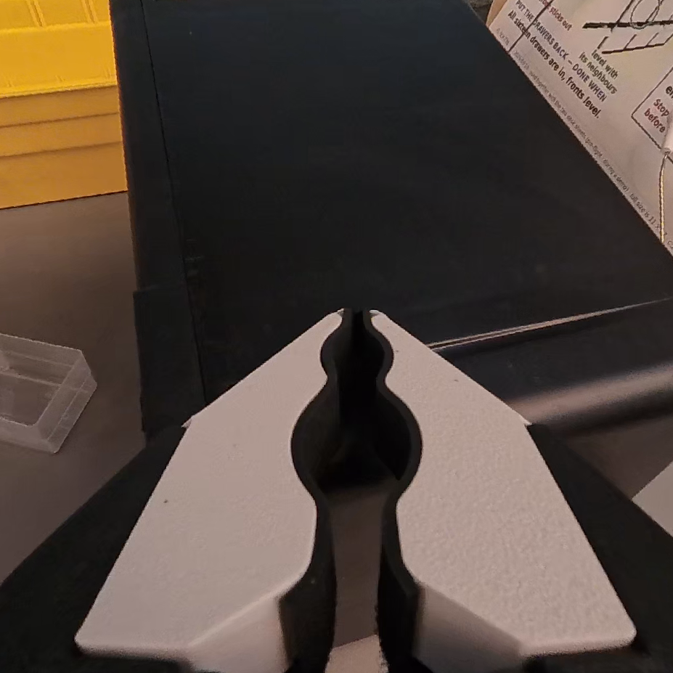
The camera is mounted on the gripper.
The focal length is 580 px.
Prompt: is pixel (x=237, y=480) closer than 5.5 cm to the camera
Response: no

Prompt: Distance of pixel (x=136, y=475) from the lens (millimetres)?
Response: 88

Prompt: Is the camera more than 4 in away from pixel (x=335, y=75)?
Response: yes

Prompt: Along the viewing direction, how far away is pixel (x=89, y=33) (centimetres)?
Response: 59.4

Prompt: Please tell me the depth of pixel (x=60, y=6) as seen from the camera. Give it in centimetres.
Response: 57.5

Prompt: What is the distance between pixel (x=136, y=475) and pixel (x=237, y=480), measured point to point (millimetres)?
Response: 15

